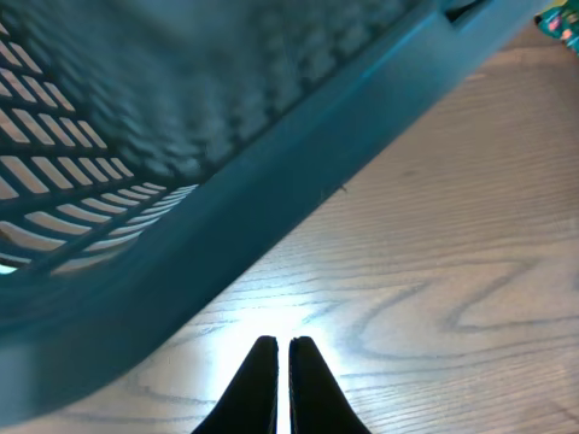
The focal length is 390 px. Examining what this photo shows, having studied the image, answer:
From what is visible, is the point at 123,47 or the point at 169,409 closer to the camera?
the point at 123,47

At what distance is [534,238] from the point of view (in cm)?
38.1

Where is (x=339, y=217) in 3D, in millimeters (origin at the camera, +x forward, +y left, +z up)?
(362, -46, -1)

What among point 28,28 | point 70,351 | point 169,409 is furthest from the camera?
point 169,409

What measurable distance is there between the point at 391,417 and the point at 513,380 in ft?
0.422

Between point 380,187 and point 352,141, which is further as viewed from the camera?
point 380,187

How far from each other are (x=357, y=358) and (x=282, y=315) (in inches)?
3.31

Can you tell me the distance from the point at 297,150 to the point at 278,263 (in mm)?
290

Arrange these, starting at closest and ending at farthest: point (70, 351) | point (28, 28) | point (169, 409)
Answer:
point (70, 351)
point (28, 28)
point (169, 409)

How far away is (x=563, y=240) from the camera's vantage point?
0.384 metres

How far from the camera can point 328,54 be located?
1.041 ft

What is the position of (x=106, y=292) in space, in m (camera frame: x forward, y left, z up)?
(0.073, 0.034, -0.014)

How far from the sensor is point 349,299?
368mm

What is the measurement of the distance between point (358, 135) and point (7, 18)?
338 mm

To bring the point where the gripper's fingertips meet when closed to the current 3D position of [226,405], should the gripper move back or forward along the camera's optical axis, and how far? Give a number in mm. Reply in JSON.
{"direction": "back", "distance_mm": 34}

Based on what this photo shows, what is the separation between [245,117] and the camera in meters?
0.317

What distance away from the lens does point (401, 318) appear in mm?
374

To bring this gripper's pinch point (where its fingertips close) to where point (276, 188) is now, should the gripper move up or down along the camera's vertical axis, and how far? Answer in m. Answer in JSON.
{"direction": "up", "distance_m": 0.039}

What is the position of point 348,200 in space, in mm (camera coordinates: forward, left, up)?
(361, -54, 15)

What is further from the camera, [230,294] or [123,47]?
[230,294]

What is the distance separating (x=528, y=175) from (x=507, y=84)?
0.088 meters

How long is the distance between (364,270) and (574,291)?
21.6 centimetres

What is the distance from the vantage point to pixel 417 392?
1.250 feet

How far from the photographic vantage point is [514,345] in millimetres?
387

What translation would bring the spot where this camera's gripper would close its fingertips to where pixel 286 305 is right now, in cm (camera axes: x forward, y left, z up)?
(26.7, 0.1, -4.8)

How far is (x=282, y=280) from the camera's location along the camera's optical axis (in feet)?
1.183

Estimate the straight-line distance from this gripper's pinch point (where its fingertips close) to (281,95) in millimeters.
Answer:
258
